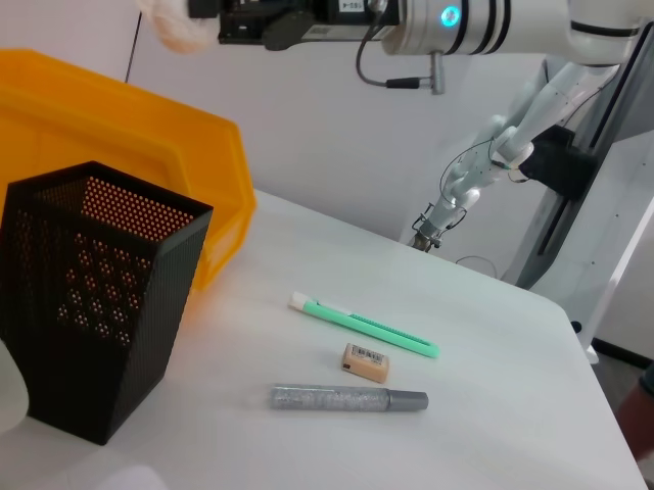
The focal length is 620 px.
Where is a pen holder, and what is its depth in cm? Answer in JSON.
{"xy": [100, 245], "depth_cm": 27.1}
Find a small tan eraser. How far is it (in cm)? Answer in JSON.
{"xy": [364, 362], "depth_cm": 43.4}
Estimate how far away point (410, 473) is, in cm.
35.6
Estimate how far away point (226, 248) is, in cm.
46.6
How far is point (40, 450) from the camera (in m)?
0.28
